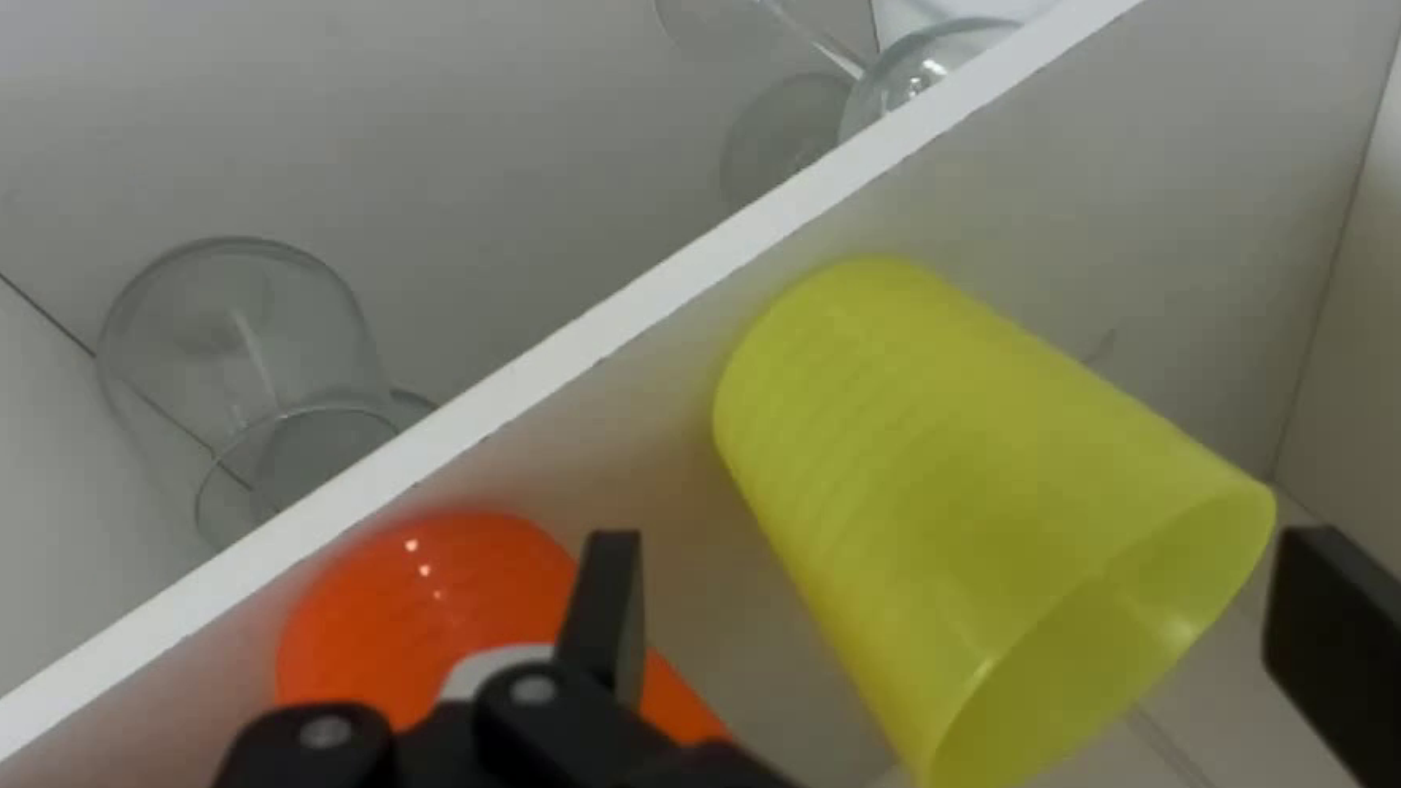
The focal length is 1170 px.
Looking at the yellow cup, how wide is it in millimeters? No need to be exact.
65 mm
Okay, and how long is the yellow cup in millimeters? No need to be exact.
100 mm
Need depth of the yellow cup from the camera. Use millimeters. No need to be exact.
177 mm
